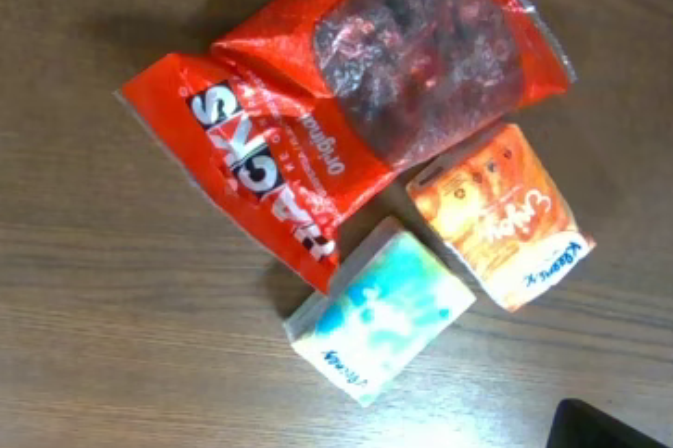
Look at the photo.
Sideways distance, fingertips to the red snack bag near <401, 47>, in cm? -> Looks like 5.6cm right.
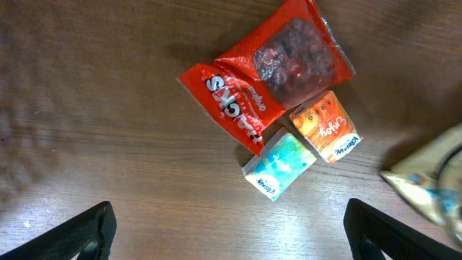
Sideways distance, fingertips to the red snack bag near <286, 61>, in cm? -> Looks like 5.5cm right.
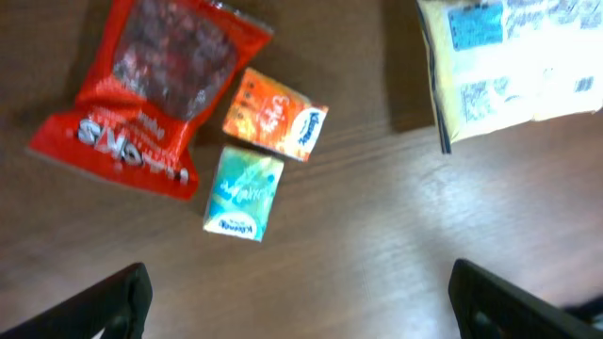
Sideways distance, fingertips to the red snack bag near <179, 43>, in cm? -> Looks like 8.6cm left.
